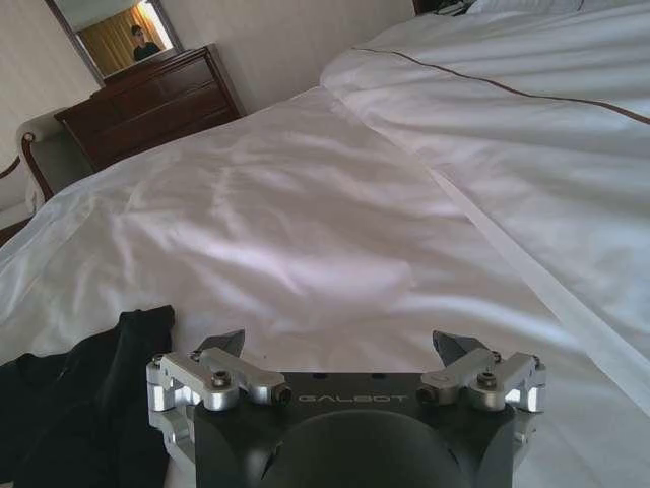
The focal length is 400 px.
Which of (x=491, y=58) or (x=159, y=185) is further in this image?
(x=159, y=185)

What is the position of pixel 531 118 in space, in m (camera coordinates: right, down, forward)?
(0.233, -0.143, 0.437)

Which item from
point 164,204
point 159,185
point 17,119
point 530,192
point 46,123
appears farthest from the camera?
point 17,119

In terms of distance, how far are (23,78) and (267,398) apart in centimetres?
385.6

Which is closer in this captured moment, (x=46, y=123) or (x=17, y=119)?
(x=46, y=123)

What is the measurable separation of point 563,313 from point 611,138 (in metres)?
0.19

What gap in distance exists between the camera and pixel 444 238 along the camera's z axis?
41.3 cm

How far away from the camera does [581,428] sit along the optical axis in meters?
0.23

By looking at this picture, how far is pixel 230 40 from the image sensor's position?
3.05 meters

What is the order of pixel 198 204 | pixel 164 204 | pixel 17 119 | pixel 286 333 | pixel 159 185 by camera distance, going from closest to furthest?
pixel 286 333, pixel 198 204, pixel 164 204, pixel 159 185, pixel 17 119

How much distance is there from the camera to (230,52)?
121.53 inches

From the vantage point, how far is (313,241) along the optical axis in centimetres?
49.0

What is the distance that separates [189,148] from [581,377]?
3.961 feet

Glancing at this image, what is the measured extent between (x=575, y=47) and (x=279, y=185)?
472 millimetres

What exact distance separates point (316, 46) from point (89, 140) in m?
1.85

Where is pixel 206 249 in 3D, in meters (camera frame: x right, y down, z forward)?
(-0.173, 0.003, 0.602)

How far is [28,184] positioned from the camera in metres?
2.81

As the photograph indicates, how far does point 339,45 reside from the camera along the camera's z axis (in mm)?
3156

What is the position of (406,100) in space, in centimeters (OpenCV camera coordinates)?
(14.4, -24.7, 66.4)

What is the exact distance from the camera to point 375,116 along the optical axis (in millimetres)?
770

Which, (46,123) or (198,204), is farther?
(46,123)

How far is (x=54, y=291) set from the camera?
686 mm

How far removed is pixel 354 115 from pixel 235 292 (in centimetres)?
57.0
